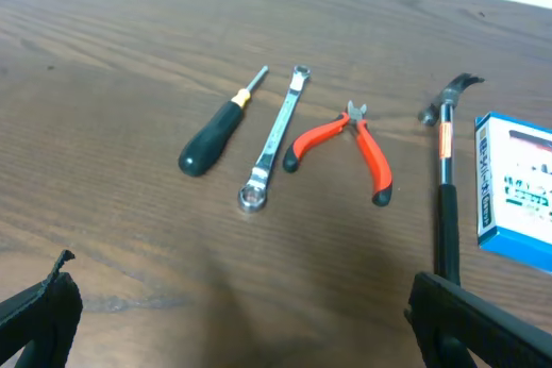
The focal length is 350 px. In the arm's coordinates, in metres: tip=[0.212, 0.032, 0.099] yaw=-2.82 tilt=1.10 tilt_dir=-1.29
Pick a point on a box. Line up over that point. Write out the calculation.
Box: at (529, 156)
Going straight down, the gripper lands: below the image
Error right in the image: about 0.233 m
Error up in the image: about 0.148 m
Image right, in the arm's axes = (cos(yaw), sin(yaw)) = (cos(-2.82), sin(-2.82)) = (-0.949, -0.316)
Image up, in the arm's axes = (-sin(yaw), cos(yaw)) = (0.316, -0.949)
Move = error right * image right + error up * image up = 0.233 * (-0.949, -0.316) + 0.148 * (0.316, -0.949) = (-0.174, -0.214) m
Goal = tip + move = (0.212, 0.032) + (-0.174, -0.214) = (0.038, -0.182) m
Length of the move = sqrt((-0.174)^2 + (-0.214)^2) = 0.276 m
Already lined up (within 0.02 m)? 0.276 >= 0.02, so no
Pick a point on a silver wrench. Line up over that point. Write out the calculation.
Silver wrench: at (252, 193)
Going straight down, the gripper lands: below the image
Error right in the image: about 0.015 m
Error up in the image: about 0.111 m
Image right, in the arm's axes = (cos(yaw), sin(yaw)) = (cos(-2.82), sin(-2.82)) = (-0.949, -0.316)
Image up, in the arm's axes = (-sin(yaw), cos(yaw)) = (0.316, -0.949)
Move = error right * image right + error up * image up = 0.015 * (-0.949, -0.316) + 0.111 * (0.316, -0.949) = (0.021, -0.110) m
Goal = tip + move = (0.212, 0.032) + (0.021, -0.110) = (0.233, -0.078) m
Length of the move = sqrt(0.021^2 + (-0.110)^2) = 0.112 m
Already lined up (within 0.02 m)? 0.112 >= 0.02, so no
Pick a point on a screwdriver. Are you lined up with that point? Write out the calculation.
Screwdriver: at (203, 150)
Going straight down, the gripper lands: below the image
Error right in the image: about -0.022 m
Error up in the image: about 0.138 m
Image right, in the arm's axes = (cos(yaw), sin(yaw)) = (cos(-2.82), sin(-2.82)) = (-0.949, -0.316)
Image up, in the arm's axes = (-sin(yaw), cos(yaw)) = (0.316, -0.949)
Move = error right * image right + error up * image up = -0.022 * (-0.949, -0.316) + 0.138 * (0.316, -0.949) = (0.064, -0.124) m
Goal = tip + move = (0.212, 0.032) + (0.064, -0.124) = (0.276, -0.092) m
Length of the move = sqrt(0.064^2 + (-0.124)^2) = 0.140 m
Lined up (within 0.02 m)? 0.140 >= 0.02, so no
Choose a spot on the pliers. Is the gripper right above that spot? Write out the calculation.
Pliers: at (352, 117)
Going straight down, the gripper lands: below the image
Error right in the image: about 0.104 m
Error up in the image: about 0.195 m
Image right, in the arm's axes = (cos(yaw), sin(yaw)) = (cos(-2.82), sin(-2.82)) = (-0.949, -0.316)
Image up, in the arm's axes = (-sin(yaw), cos(yaw)) = (0.316, -0.949)
Move = error right * image right + error up * image up = 0.104 * (-0.949, -0.316) + 0.195 * (0.316, -0.949) = (-0.037, -0.218) m
Goal = tip + move = (0.212, 0.032) + (-0.037, -0.218) = (0.175, -0.186) m
Length of the move = sqrt((-0.037)^2 + (-0.218)^2) = 0.221 m
Lined up (within 0.02 m)? 0.221 >= 0.02, so no
